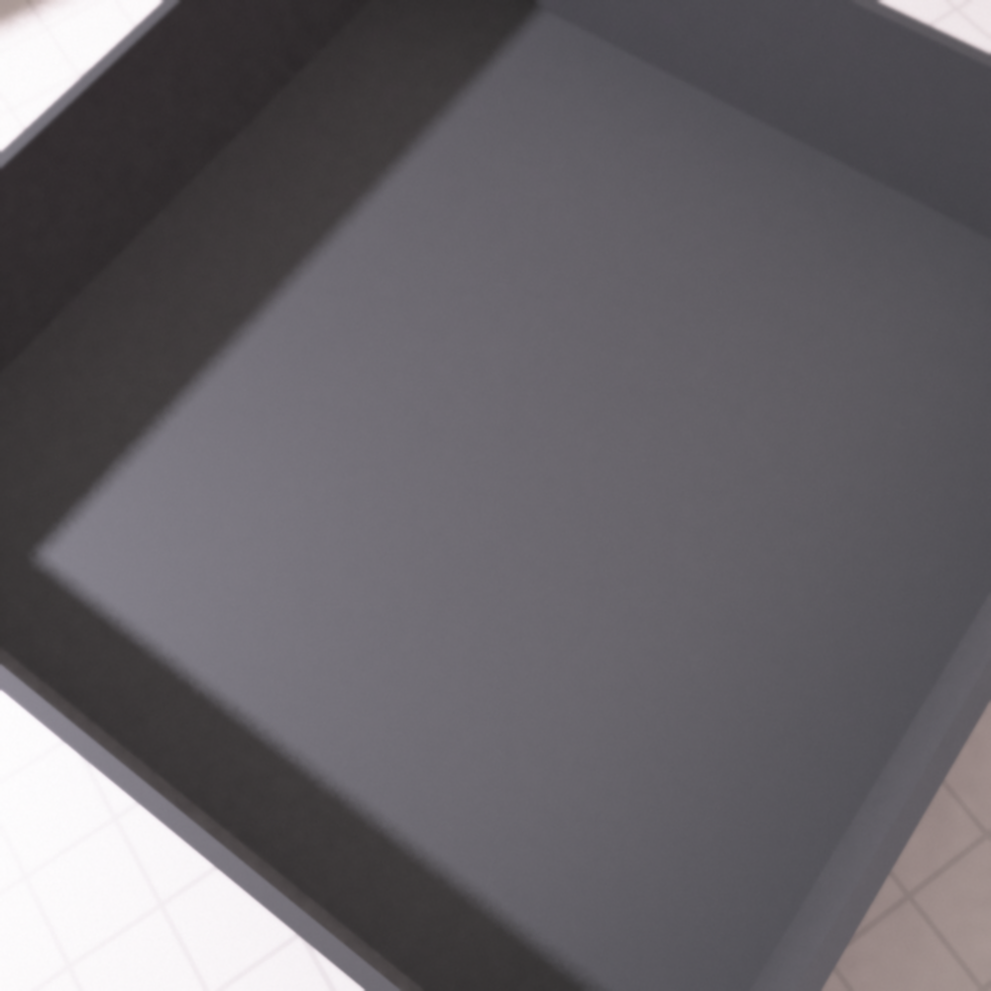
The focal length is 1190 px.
The camera sees the spot at pixel [942, 147] at a depth of 26.5 centimeters.
The camera sees the spot at pixel [509, 619] at a depth of 24.6 centimeters.
The camera sees the spot at pixel [506, 55] at a depth of 30.6 centimeters.
The camera sees the spot at pixel [665, 923] at a depth of 22.2 centimeters.
The camera sees the spot at pixel [807, 121] at a depth of 28.5 centimeters.
The camera sees the spot at pixel [473, 793] at a depth of 23.3 centimeters.
